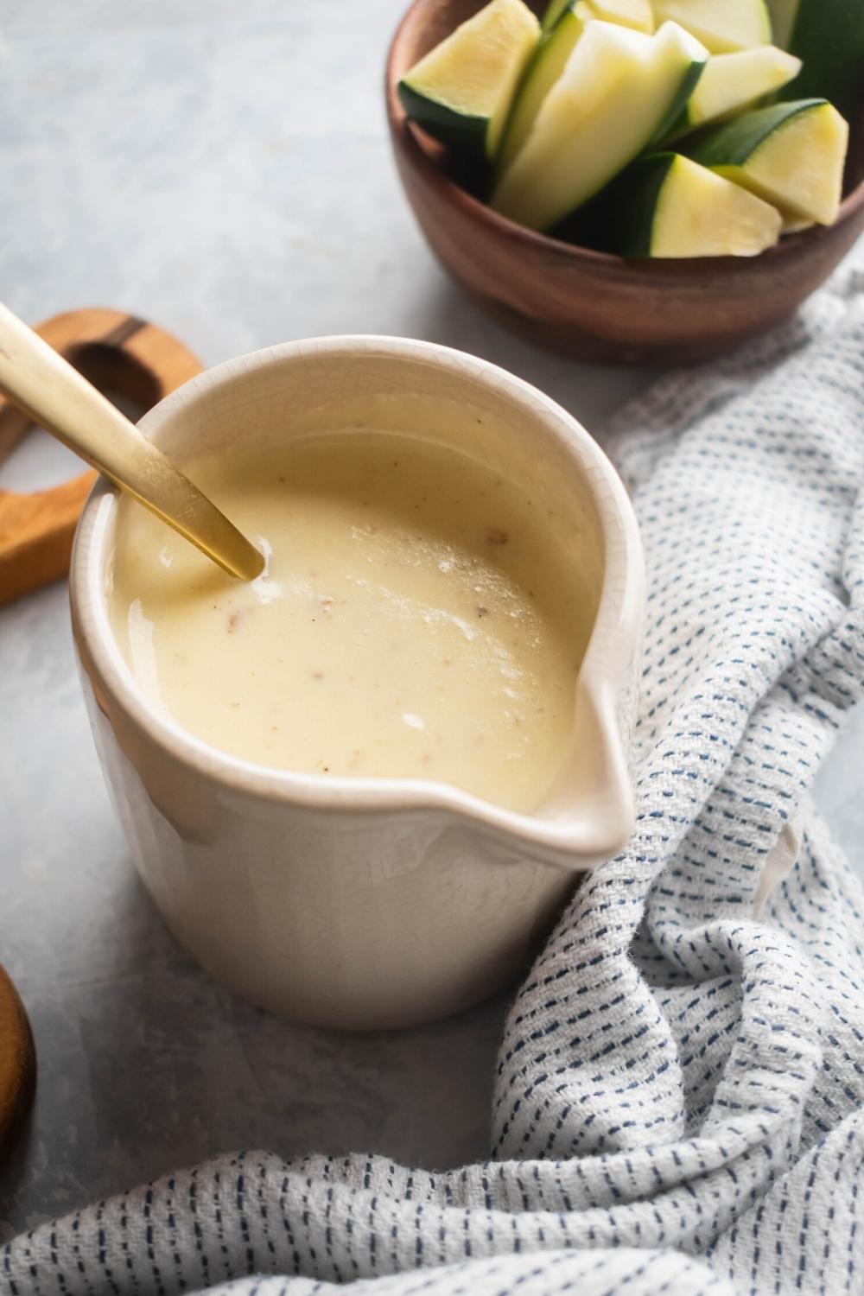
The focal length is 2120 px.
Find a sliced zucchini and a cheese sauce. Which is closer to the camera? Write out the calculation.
Sliced zucchini: at (599, 118), depth ≈ 42.9 cm
Cheese sauce: at (363, 619), depth ≈ 36.5 cm
Comparison: 36.5 < 42.9
Closer to the camera: cheese sauce
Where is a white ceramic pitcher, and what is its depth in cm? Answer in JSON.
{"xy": [334, 840], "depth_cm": 32.3}
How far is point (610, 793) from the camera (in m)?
0.32
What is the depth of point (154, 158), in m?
0.52
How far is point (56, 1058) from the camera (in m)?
0.39
